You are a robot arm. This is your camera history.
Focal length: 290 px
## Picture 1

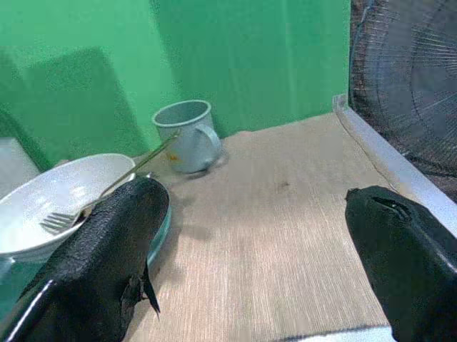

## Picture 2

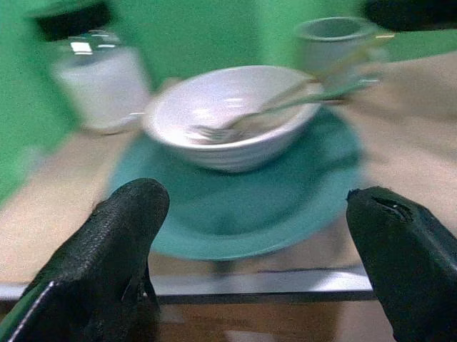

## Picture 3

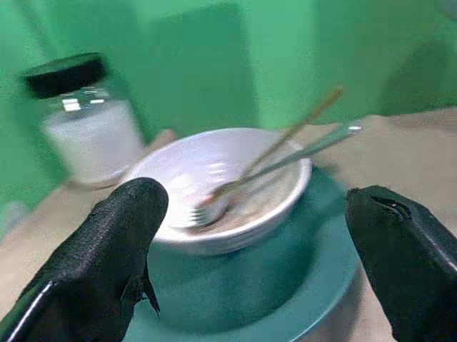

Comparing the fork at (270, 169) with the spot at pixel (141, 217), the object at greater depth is the fork at (270, 169).
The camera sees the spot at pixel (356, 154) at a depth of 329 mm.
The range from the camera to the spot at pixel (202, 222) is 253 mm.
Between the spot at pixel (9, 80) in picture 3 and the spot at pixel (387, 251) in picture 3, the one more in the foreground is the spot at pixel (387, 251) in picture 3.
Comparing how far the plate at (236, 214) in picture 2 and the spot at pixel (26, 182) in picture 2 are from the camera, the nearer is the plate at (236, 214) in picture 2.
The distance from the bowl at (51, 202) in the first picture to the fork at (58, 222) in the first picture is 28 mm.
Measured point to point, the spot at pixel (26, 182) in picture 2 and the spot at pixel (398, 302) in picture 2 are 392 mm apart.
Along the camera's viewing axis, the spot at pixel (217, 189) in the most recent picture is 280 mm out.
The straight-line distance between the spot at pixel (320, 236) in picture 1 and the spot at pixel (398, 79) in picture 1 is 420 mm.
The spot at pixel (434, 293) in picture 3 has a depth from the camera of 61 mm.
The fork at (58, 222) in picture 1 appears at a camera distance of 314 mm.
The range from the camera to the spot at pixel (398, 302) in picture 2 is 72 mm.
